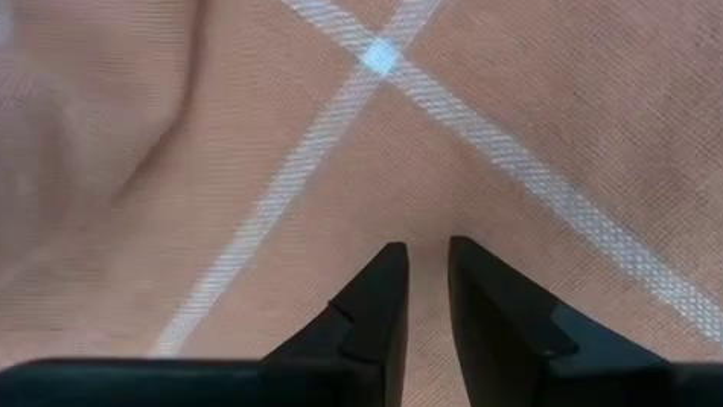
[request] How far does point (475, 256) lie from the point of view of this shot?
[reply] 3.8 inches
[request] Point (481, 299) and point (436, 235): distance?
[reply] 1.3 inches
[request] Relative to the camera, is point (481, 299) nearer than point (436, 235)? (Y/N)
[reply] Y
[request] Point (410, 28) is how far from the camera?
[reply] 4.0 inches
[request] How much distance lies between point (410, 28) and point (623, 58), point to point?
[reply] 1.7 inches
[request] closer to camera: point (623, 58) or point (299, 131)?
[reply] point (623, 58)
